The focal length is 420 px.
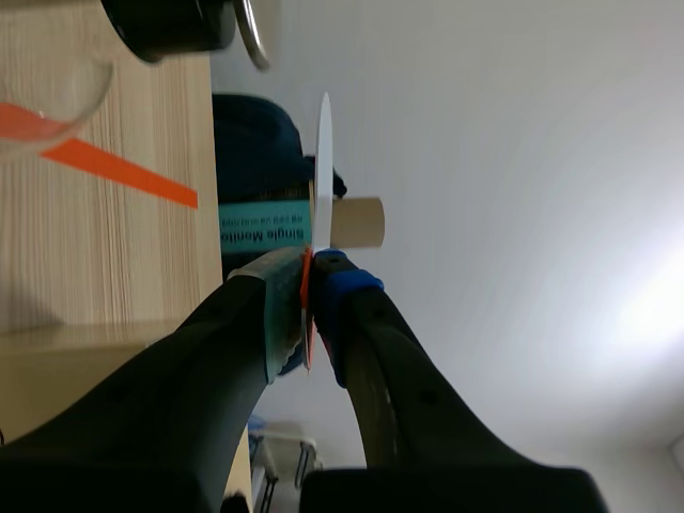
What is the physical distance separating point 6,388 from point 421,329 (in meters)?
1.483

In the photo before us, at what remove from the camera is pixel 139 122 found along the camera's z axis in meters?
0.340

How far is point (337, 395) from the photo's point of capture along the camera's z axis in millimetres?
1862

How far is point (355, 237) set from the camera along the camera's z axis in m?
0.635

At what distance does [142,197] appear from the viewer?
341 mm

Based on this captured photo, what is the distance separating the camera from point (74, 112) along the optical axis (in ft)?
0.473

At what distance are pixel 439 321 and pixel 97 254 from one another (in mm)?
1352

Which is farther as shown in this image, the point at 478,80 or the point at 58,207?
the point at 478,80

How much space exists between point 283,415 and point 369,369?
2083 mm

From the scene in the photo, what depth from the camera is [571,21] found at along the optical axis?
844 mm

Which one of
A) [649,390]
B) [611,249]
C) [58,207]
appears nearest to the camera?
[58,207]

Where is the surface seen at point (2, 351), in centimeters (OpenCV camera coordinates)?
(-11.7, 3.3, 14.0)

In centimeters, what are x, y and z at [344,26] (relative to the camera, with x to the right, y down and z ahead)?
(-0.9, -47.2, 86.0)

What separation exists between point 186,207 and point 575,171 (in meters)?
1.010

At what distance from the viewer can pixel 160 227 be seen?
36.8cm

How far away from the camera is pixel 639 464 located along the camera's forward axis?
7.256ft

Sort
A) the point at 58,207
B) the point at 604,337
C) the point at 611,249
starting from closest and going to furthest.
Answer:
the point at 58,207
the point at 611,249
the point at 604,337

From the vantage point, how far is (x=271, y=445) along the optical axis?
205.1cm

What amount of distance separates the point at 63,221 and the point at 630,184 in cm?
125.9

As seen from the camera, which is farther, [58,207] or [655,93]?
[655,93]

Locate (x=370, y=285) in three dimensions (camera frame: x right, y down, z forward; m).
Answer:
(0.005, 0.008, 0.104)

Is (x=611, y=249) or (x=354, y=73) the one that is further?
(x=611, y=249)

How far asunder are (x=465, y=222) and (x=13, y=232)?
1109mm
